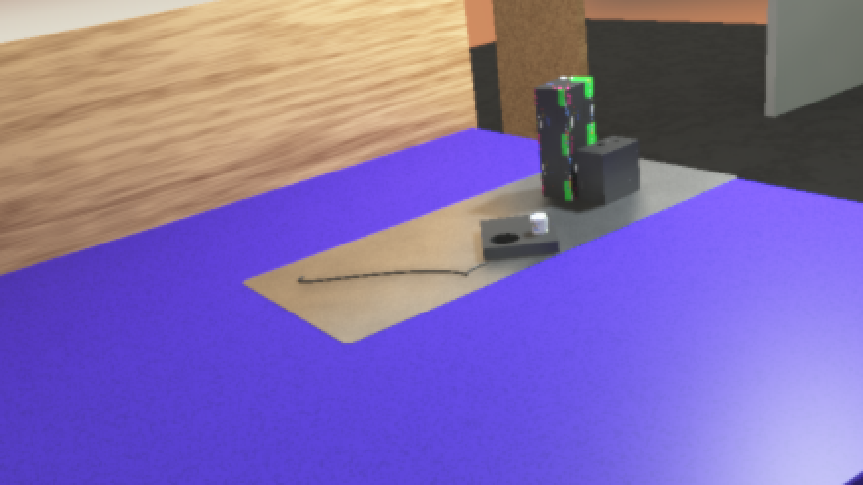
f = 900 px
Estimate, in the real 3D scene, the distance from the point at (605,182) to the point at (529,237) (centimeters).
17.0 centimeters
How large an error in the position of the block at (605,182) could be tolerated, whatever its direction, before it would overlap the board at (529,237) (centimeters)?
8.6 centimeters
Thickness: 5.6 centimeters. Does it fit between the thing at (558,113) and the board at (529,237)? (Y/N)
Y
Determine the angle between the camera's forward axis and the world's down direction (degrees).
69°
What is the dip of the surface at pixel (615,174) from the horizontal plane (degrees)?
90°
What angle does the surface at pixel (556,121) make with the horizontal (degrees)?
90°
